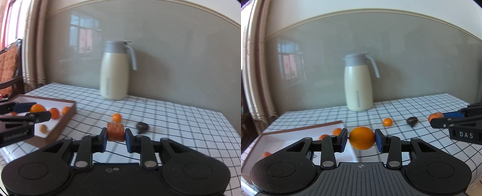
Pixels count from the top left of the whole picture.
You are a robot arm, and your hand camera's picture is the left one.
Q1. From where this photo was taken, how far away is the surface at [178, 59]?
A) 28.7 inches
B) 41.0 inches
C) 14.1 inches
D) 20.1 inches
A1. D

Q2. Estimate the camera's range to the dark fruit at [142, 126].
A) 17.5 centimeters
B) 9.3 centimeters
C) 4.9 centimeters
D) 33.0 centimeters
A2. D

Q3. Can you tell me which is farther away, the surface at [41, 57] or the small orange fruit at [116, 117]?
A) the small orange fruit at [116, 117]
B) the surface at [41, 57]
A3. B

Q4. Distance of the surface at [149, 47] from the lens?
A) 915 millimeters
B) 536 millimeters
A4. B

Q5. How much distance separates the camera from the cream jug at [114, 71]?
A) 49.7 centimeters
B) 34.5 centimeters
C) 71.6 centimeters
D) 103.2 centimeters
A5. A

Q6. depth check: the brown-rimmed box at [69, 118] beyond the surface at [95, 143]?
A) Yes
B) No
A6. A

